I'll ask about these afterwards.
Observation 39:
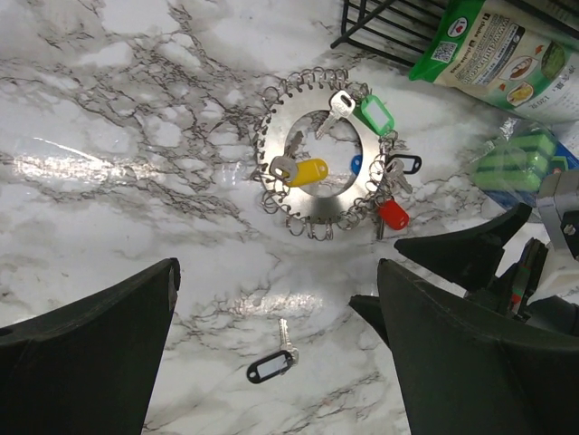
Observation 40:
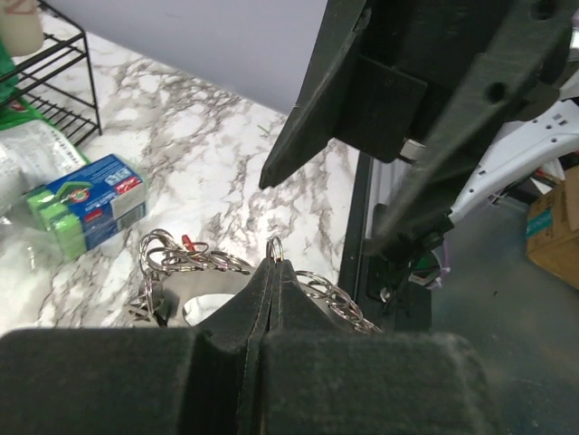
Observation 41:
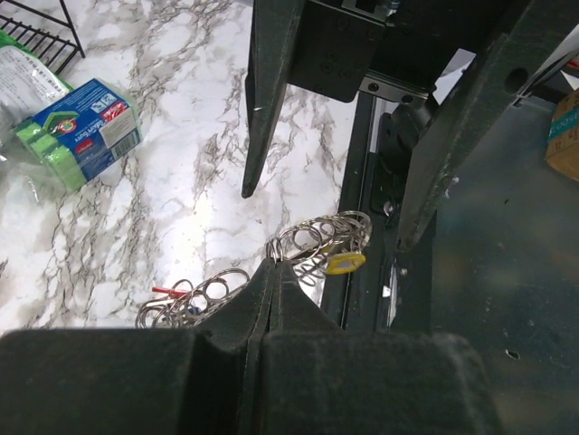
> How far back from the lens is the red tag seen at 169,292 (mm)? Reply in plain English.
I'd estimate 434 millimetres.
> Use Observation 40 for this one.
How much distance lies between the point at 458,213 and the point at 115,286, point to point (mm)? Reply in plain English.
Close to 457 millimetres.
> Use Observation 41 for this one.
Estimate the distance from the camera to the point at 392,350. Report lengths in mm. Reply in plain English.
It's 32 millimetres away.
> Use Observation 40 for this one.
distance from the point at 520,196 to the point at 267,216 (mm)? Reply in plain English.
About 624 millimetres, straight-line.
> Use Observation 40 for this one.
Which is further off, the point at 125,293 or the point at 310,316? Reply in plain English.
The point at 125,293 is the more distant one.
